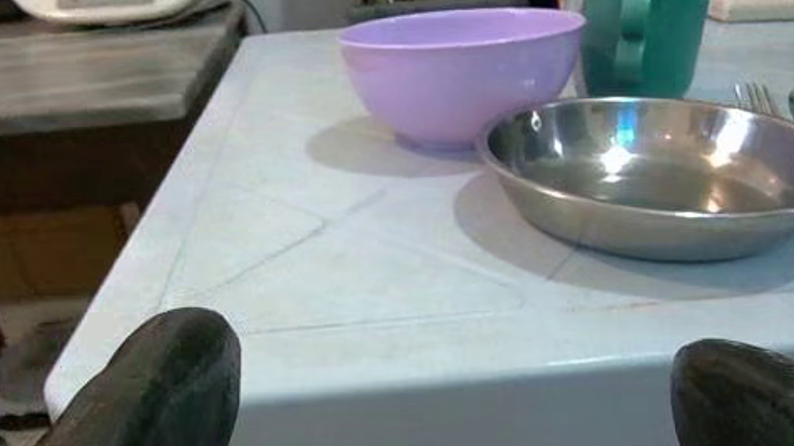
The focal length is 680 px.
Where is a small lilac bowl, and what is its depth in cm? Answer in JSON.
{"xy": [435, 74], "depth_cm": 34.5}
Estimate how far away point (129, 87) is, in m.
0.590
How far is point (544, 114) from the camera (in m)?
0.357
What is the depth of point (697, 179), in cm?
33.4
